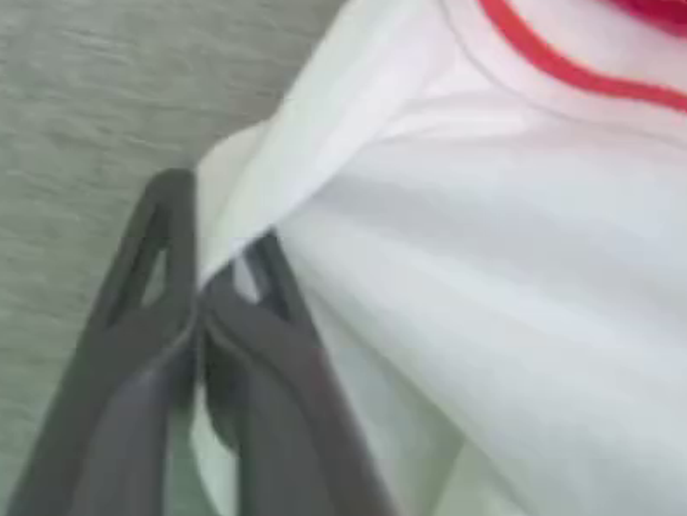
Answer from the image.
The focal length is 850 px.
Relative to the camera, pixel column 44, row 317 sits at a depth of 10.7 centimetres.
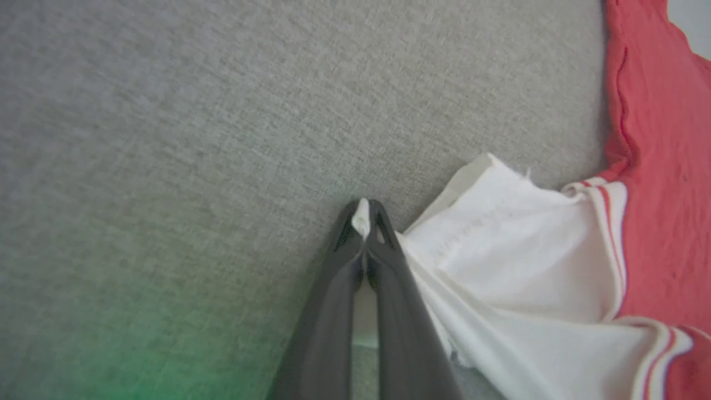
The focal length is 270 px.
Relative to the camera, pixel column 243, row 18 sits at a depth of 7.1 centimetres.
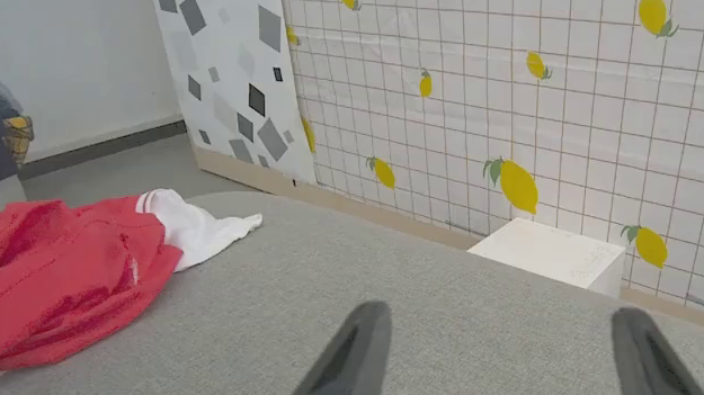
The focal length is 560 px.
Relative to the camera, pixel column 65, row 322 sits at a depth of 38.6 centimetres.
